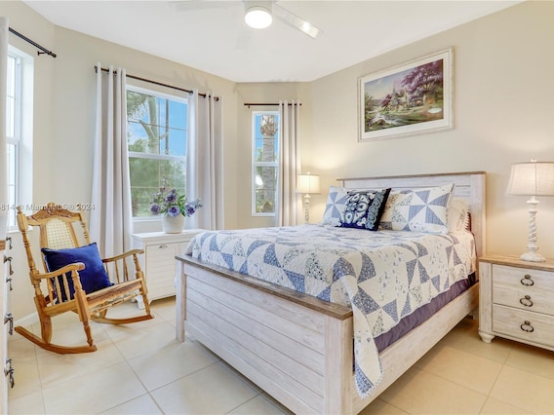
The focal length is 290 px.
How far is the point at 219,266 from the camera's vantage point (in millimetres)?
1960

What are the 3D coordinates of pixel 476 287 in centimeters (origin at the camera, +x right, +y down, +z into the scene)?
(169, 68, 247)

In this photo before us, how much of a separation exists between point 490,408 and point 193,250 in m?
2.01

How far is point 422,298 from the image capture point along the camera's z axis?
5.43 feet

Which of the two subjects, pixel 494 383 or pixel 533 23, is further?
pixel 533 23

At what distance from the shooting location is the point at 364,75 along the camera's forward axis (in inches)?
135

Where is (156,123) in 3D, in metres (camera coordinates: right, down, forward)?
(-1.44, -1.01, 3.54)

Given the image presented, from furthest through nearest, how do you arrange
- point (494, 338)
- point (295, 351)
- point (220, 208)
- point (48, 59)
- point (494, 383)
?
1. point (220, 208)
2. point (48, 59)
3. point (494, 338)
4. point (494, 383)
5. point (295, 351)

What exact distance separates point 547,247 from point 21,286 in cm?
434

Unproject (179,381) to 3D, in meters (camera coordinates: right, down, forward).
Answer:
(-0.57, 1.03, 1.75)

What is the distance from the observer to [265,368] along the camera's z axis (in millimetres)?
1546

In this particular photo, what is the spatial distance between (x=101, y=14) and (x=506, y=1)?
136 inches

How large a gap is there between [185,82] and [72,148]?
1.52m

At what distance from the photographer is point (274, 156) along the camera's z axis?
4185mm

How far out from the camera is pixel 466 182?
2.63m

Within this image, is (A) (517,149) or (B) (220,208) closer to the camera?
(A) (517,149)

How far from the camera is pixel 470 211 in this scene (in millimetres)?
2596

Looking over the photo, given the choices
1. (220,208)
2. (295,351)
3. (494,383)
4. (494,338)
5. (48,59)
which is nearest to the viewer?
(295,351)

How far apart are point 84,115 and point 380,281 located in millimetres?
3126

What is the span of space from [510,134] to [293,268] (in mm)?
2323

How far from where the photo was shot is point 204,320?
2026 millimetres

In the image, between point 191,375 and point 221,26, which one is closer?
point 191,375

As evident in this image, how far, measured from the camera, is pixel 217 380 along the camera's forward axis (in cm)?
176
